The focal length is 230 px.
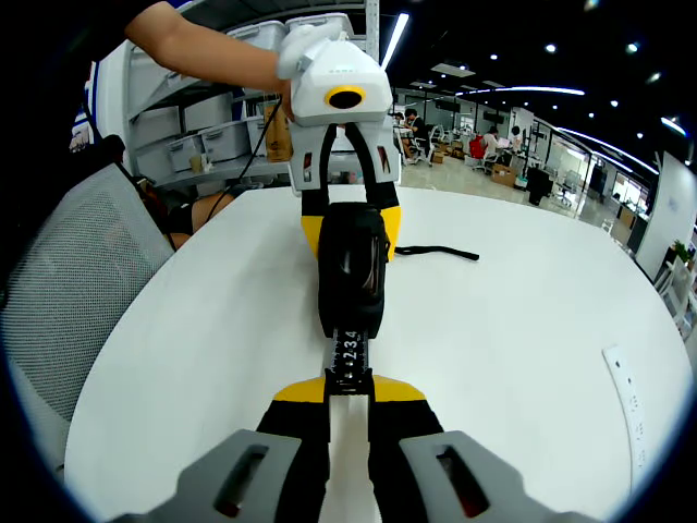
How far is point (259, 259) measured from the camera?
0.259m

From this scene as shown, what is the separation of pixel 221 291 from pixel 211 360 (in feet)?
0.280

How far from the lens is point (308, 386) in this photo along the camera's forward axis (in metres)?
0.092

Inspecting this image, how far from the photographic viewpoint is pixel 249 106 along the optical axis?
2.162 meters

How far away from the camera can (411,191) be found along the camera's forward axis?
45.8 cm

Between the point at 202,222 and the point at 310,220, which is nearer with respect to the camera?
the point at 310,220

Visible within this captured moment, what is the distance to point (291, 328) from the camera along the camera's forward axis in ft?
0.595

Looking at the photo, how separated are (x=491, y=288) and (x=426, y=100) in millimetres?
6327

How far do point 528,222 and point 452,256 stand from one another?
285mm

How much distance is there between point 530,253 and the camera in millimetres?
279

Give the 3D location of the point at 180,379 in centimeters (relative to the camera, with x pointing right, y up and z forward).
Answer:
(-13.8, -8.8, 13.0)

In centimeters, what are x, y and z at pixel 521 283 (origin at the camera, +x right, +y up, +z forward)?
(20.2, -1.8, 22.4)

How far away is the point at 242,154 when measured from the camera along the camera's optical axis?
1.158 m

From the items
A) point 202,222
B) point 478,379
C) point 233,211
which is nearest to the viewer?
point 478,379

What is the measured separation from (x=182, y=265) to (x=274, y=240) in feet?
0.455

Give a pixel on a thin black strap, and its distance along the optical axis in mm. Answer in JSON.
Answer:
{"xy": [439, 248], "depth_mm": 270}

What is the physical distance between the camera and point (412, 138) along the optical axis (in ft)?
11.598

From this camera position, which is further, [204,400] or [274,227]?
[274,227]
